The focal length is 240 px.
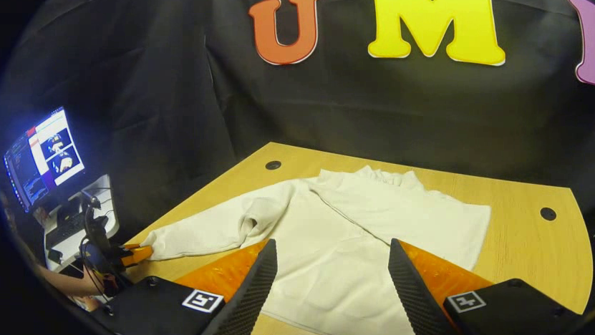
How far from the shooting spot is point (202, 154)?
104.8 centimetres

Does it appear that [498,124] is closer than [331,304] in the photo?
No

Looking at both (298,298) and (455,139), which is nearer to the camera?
(298,298)

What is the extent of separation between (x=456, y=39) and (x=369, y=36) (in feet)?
0.788

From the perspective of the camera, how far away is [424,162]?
0.613 meters

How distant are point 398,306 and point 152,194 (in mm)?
1150

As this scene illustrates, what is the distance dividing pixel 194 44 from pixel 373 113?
85.1 centimetres

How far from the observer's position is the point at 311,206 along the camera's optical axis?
22.33 inches

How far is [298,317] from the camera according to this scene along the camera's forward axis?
30.3cm

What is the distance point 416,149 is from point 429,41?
0.353m

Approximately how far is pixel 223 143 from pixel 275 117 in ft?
1.172

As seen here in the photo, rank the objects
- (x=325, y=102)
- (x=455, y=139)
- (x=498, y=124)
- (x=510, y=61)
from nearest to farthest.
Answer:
1. (x=510, y=61)
2. (x=498, y=124)
3. (x=455, y=139)
4. (x=325, y=102)

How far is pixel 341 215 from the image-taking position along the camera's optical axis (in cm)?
51.7

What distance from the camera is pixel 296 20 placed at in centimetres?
60.4

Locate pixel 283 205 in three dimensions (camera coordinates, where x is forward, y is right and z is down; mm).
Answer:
(571, -36, 107)

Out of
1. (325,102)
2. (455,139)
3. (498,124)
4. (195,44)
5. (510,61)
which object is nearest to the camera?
(510,61)

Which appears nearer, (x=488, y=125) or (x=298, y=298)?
(x=298, y=298)

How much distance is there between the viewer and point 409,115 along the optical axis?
568 mm

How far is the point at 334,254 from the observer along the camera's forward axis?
1.357 feet

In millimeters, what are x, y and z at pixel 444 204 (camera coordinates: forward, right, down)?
(456, 343, 107)

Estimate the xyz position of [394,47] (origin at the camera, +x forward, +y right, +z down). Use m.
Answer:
(0.485, 0.246, -0.357)

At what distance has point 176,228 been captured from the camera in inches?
21.11

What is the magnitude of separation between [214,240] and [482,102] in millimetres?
760
